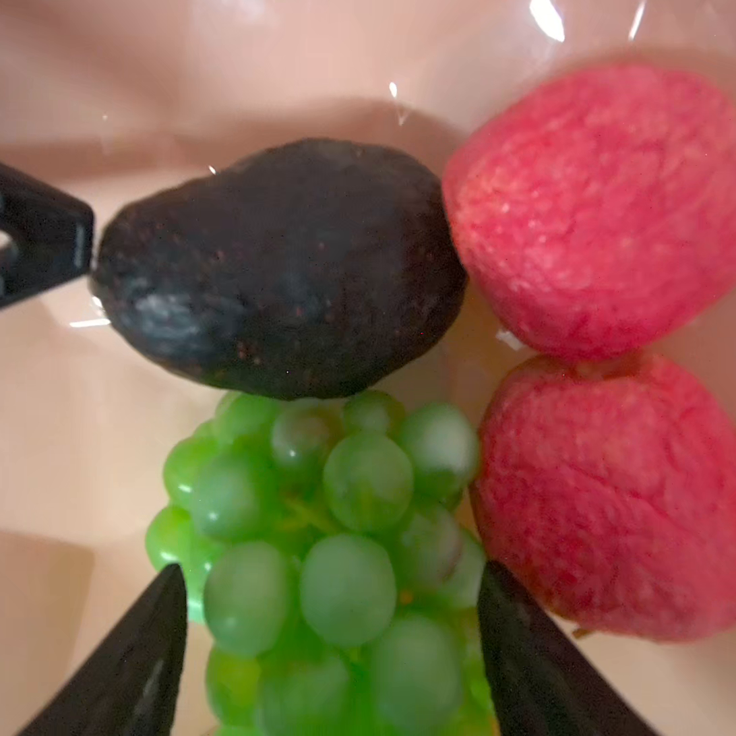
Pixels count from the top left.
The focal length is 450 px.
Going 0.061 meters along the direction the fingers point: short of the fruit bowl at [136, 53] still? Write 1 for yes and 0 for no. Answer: 1
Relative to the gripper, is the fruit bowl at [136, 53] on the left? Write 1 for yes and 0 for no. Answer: 1
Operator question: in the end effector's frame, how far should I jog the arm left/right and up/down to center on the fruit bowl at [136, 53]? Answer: left by 0.049 meters, up by 0.094 meters
